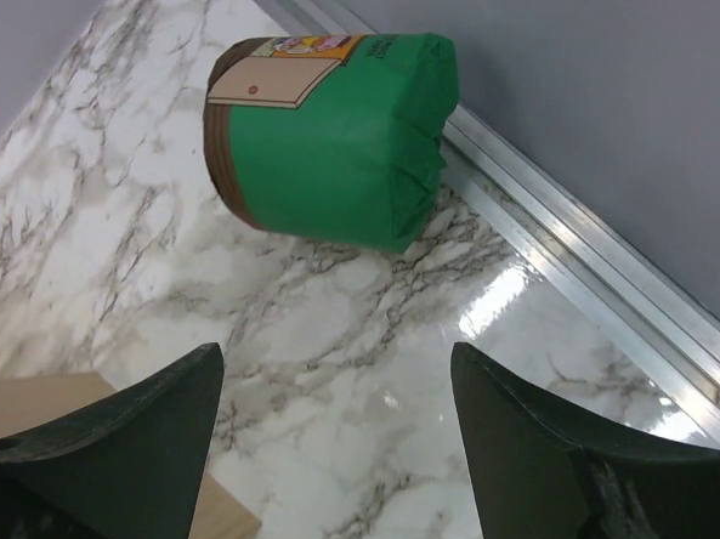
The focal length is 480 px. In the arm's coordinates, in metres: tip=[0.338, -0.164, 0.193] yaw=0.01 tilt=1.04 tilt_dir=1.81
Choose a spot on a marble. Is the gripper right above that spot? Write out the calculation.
Marble: pixel (109, 261)
Spot straight below the gripper: (441, 355)
Gap right in the picture ≈ -0.288 m
Gap up in the picture ≈ 0.084 m
Picture right, in the arm's axes = (cos(yaw), sin(yaw)) = (cos(0.01), sin(0.01)) = (1.000, 0.010)
Picture up, in the arm's axes = (-sin(yaw), cos(yaw)) = (-0.010, 1.000)
Move = gap right * picture right + gap up * picture up = -0.288 * (1.000, 0.010) + 0.084 * (-0.010, 1.000) = (-0.289, 0.081) m
New position = tip + move = (0.338, -0.164) + (-0.289, 0.081) = (0.049, -0.083) m
Length of the move = sqrt((-0.289)^2 + 0.081^2) = 0.300 m
Lined up (within 0.02 m)? 0.300 >= 0.02, so no
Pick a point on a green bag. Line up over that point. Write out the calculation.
Green bag: pixel (322, 126)
Spot straight below the gripper: (441, 355)
Gap right in the picture ≈ -0.033 m
Gap up in the picture ≈ 0.111 m
Picture right, in the arm's axes = (cos(yaw), sin(yaw)) = (cos(0.01), sin(0.01)) = (1.000, 0.010)
Picture up, in the arm's axes = (-sin(yaw), cos(yaw)) = (-0.010, 1.000)
Move = gap right * picture right + gap up * picture up = -0.033 * (1.000, 0.010) + 0.111 * (-0.010, 1.000) = (-0.034, 0.111) m
New position = tip + move = (0.338, -0.164) + (-0.034, 0.111) = (0.304, -0.053) m
Length of the move = sqrt((-0.034)^2 + 0.111^2) = 0.116 m
Lined up before moving (within 0.02 m)? 0.116 >= 0.02, so no
